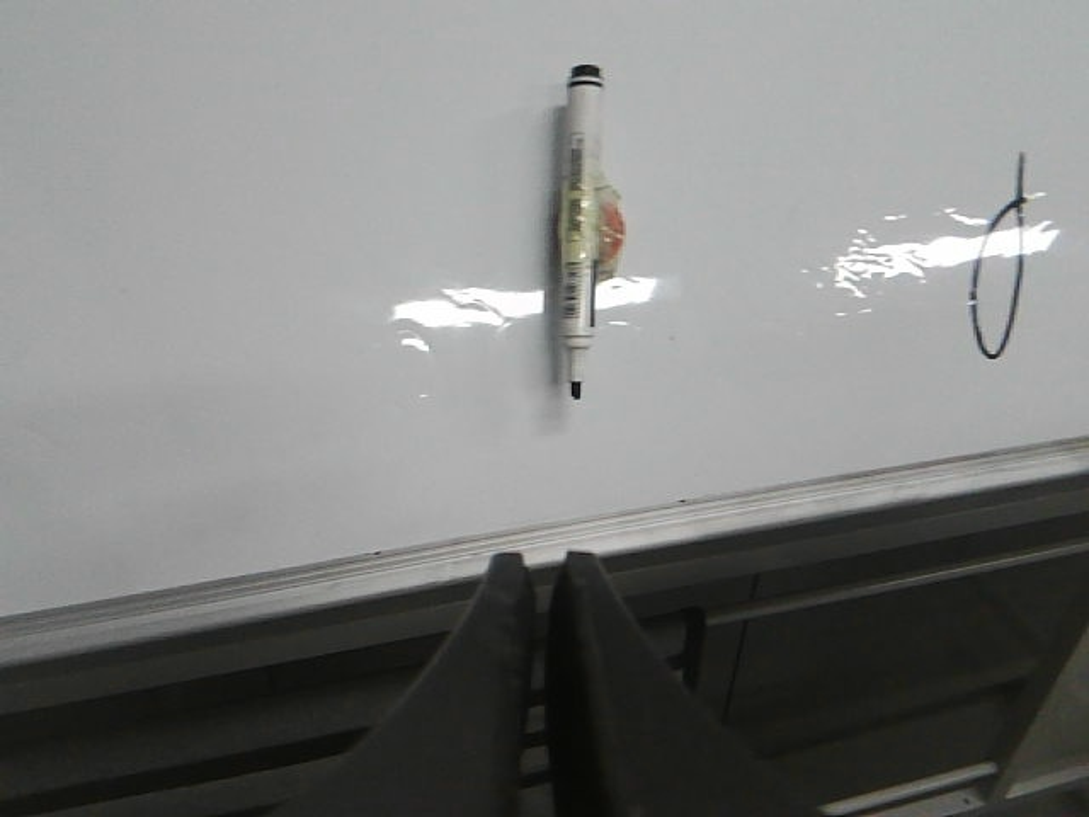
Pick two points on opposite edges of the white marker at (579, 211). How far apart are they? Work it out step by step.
Actual size ~ 13.2 cm
Opposite edges: (571, 388), (586, 65)
Size in the image = sqrt((586 - 571)**2 + (388 - 65)**2) = 323 px
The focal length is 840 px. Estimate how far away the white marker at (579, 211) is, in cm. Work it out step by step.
Depth = focal length * actual size / size in the image = 840 * 13.2 / 323 = 34.3 cm
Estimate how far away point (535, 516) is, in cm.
36.8
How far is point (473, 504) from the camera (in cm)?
36.2
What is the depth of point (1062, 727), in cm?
67.7
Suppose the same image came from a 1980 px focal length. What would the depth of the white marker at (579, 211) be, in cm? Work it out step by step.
Depth = focal length * actual size / size in the image = 1980 * 13.2 / 323 = 80.9 cm
